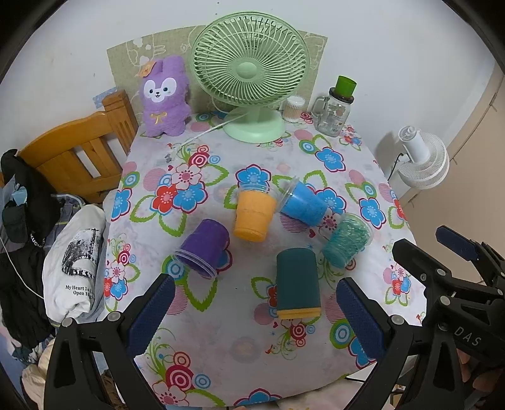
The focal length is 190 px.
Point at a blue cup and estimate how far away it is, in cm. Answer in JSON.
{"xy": [300, 204], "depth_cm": 32.4}
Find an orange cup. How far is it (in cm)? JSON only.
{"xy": [256, 205], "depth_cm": 30.8}
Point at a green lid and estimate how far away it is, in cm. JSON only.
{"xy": [346, 86], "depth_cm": 36.9}
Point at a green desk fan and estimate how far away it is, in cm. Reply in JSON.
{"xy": [249, 59], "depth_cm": 23.7}
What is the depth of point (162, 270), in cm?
30.6
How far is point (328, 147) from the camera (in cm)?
49.0
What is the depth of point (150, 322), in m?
0.078
